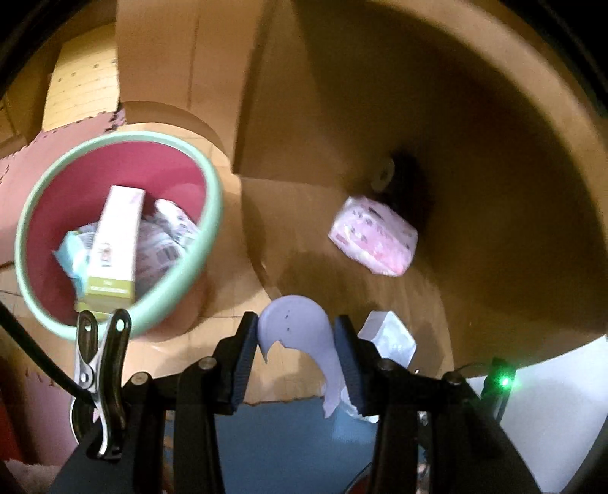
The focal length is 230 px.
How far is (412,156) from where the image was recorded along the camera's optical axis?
342 millimetres

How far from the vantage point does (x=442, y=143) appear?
11.62 inches

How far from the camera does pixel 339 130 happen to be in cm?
31.6

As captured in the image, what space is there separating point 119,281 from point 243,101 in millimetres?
277

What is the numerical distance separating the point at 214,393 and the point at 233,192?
0.46m

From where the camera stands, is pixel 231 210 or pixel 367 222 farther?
pixel 231 210

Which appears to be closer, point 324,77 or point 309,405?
point 324,77

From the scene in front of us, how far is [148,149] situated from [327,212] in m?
0.28

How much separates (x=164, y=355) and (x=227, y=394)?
316 millimetres

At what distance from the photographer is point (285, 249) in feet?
1.03

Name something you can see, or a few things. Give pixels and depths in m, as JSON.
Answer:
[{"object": "pink packet", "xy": [374, 239], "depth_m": 0.335}, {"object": "tall white-and-green box", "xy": [114, 247], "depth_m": 0.182}]

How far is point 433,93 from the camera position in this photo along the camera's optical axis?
231 mm

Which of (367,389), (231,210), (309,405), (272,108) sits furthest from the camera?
(231,210)

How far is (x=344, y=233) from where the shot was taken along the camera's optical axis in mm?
343

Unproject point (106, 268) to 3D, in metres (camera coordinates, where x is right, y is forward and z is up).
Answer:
(-0.179, 0.169, -0.009)

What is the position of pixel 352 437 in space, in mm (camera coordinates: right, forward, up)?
(101, 310, -311)

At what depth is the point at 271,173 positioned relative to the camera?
36.7cm

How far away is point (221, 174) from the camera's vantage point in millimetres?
492
